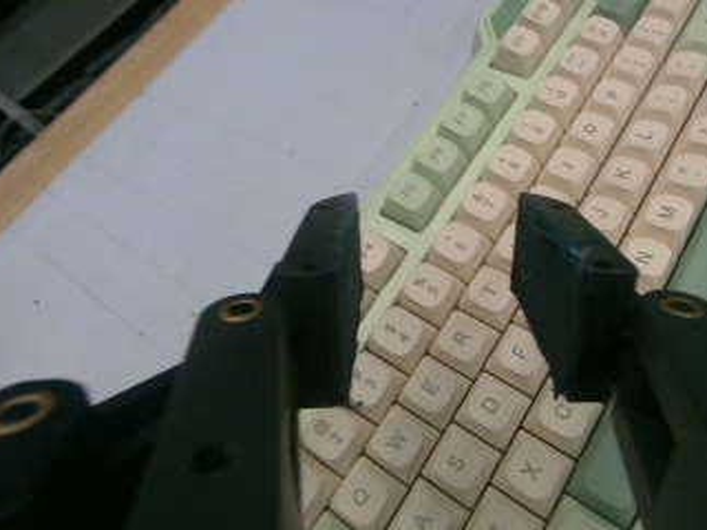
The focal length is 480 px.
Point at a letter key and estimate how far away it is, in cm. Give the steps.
Position in the image: (431, 387)
Edge pixels: (412, 378), (457, 406)
Size in the image = sqrt((457 - 412)**2 + (406 - 378)**2) = 53 px
True size ~ 1.6 cm
Depth = focal length * true size / size in the image = 480 * 1.6 / 53 = 14.5 cm
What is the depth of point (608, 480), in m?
0.13
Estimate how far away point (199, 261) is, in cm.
24.4
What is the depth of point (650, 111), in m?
0.18
